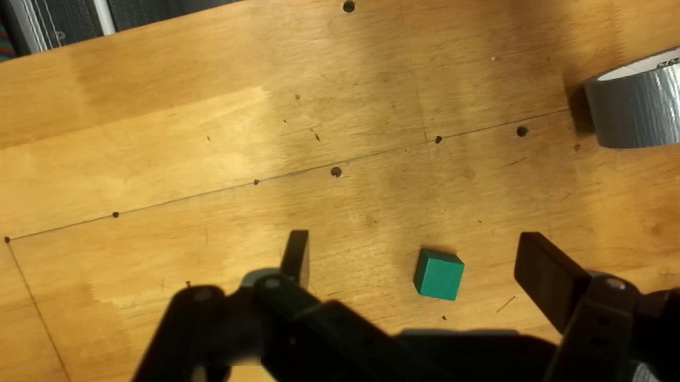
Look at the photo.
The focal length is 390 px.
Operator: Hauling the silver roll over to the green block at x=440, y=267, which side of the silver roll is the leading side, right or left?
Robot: Left.
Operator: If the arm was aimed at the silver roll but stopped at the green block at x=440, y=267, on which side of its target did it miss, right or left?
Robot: Left.
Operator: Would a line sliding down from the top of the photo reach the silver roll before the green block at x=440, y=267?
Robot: Yes.
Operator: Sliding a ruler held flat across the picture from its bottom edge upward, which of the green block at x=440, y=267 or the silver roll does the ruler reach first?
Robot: The green block.
